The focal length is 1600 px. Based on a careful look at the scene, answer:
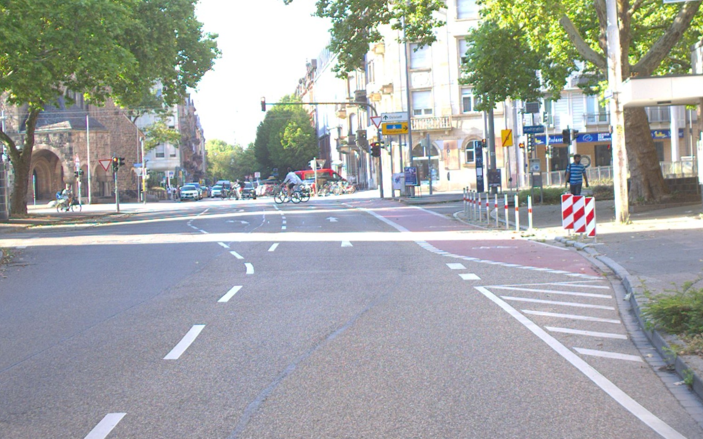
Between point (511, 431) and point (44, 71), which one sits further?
point (44, 71)

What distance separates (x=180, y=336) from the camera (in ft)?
51.2

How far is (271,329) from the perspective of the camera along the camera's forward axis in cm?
1602

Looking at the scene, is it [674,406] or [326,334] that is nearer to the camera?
[674,406]

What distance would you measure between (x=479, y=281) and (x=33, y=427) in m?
13.1

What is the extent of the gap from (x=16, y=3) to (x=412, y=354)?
51039 millimetres

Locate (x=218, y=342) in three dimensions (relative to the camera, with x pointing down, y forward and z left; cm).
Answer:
(114, 1496, 124)

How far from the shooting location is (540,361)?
1307 cm

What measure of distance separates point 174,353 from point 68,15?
170ft

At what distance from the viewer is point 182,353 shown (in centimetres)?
1406

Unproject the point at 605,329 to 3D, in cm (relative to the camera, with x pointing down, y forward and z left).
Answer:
(107, 1573, -250)

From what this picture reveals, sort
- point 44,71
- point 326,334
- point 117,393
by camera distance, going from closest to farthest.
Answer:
1. point 117,393
2. point 326,334
3. point 44,71

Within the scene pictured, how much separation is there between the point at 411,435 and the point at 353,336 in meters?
5.76

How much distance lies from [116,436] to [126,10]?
5543 centimetres

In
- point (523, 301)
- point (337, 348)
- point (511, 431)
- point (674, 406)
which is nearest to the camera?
point (511, 431)

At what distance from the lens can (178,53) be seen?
256 feet

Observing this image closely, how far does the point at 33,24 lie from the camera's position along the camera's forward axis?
208ft

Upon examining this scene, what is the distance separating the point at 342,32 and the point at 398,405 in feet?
138

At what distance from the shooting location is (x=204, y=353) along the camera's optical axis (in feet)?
46.0

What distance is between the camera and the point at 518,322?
16.5 m

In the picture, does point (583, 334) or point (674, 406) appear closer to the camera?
point (674, 406)

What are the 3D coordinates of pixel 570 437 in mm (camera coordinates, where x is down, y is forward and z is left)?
(1267, 9347, -1280)

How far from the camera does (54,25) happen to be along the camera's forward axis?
6446cm
